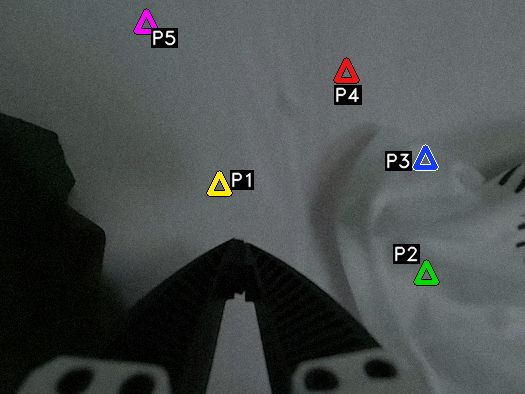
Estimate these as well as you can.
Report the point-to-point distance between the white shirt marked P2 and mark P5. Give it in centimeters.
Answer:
roughly 15.6 cm
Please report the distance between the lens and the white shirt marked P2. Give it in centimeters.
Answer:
roughly 16.9 cm
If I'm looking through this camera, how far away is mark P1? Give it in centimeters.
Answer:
roughly 15.6 cm
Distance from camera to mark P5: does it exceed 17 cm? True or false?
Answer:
false
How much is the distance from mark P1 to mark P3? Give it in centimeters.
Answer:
roughly 8.5 cm
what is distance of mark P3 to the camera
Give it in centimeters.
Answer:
roughly 15.0 cm
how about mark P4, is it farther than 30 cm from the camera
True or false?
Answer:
false
